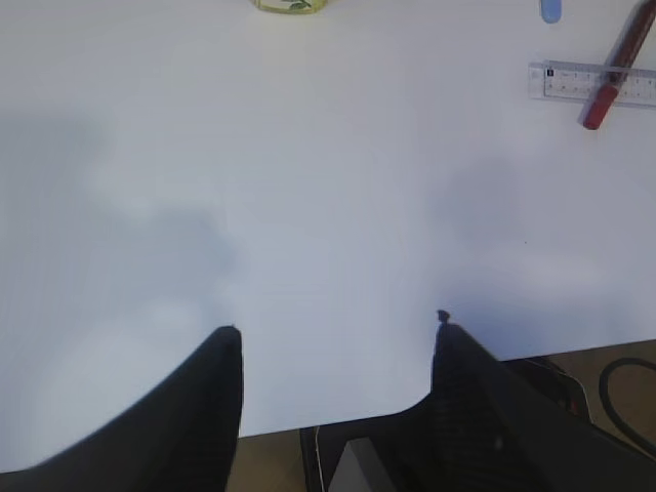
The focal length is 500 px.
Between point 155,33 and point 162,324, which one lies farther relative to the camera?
point 155,33

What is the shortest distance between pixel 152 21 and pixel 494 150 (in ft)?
0.899

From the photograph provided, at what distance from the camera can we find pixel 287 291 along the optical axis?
357mm

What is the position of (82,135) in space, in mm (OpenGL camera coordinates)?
(-175, 66, -360)

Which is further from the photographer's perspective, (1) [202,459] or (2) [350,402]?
(2) [350,402]

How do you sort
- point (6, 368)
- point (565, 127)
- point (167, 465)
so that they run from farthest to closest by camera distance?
point (565, 127) → point (6, 368) → point (167, 465)

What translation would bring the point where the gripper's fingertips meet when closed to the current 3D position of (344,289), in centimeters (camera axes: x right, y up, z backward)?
(0.9, -1.1, -24.0)

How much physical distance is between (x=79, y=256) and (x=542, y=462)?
0.344 meters

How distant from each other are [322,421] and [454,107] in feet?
0.822

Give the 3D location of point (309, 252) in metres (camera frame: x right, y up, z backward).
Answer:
(-0.015, -0.017, -0.362)

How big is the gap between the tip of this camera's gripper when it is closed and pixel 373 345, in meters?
0.243

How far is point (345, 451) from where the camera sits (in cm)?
68.5

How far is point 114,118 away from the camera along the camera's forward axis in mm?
364

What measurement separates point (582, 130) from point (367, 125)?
0.553 feet

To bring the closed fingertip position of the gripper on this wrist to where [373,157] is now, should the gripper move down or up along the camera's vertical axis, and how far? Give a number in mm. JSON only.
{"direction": "up", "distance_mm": 86}

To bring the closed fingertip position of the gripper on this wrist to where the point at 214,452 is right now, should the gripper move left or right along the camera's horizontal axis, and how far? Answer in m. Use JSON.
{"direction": "left", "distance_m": 0.024}

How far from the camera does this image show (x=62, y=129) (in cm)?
35.9

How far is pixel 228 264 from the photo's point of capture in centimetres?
35.5

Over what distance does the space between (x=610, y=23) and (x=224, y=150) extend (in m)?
0.325

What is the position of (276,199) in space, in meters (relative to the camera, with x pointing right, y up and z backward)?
(-0.038, 0.022, -0.365)

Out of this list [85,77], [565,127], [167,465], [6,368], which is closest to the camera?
[167,465]

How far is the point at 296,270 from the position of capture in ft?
1.178

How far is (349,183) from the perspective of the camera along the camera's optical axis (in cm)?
37.2

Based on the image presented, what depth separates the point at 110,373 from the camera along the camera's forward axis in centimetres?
33.9

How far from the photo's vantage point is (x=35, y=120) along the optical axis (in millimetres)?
359

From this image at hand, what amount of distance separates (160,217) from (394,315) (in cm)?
17.9
